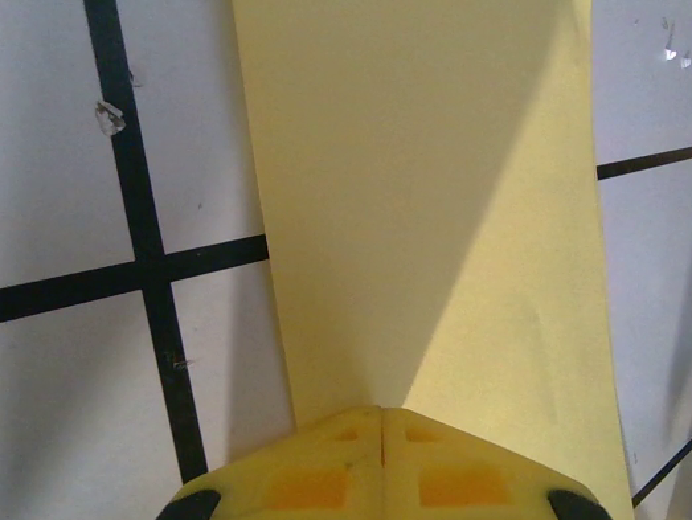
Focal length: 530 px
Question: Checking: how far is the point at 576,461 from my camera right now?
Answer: 5.3 in

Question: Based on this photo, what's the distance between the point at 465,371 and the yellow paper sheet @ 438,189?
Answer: 1.5 in

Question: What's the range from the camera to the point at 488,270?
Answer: 4.4 in

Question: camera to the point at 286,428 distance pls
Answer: 3.4 in

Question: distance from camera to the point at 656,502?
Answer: 6.5 in

